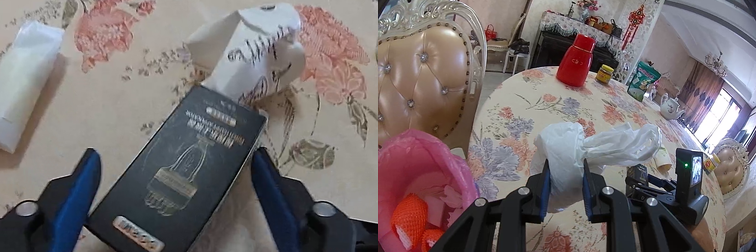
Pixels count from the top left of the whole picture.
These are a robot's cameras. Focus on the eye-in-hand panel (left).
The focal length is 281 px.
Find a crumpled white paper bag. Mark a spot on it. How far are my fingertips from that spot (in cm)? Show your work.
Where the fingertips would meet: at (179, 161), depth ≈ 12.9 cm
Crumpled white paper bag: at (256, 52), depth ≈ 14.2 cm
Ahead = object depth − fingertip depth = 14.2 − 12.9 = 1.3 cm
Right of the fingertips ≈ 4.1 cm
Down from the fingertips ≈ -5.3 cm
Total distance = √(ahead² + right² + down²) = √(1.3² + 4.1² + (-5.3)²) = 6.8 cm
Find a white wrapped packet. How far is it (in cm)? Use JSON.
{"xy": [16, 83], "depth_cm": 15.6}
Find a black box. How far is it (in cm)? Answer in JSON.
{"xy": [176, 175], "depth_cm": 10.6}
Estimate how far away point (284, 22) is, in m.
0.150
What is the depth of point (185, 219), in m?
0.096
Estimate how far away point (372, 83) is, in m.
0.186
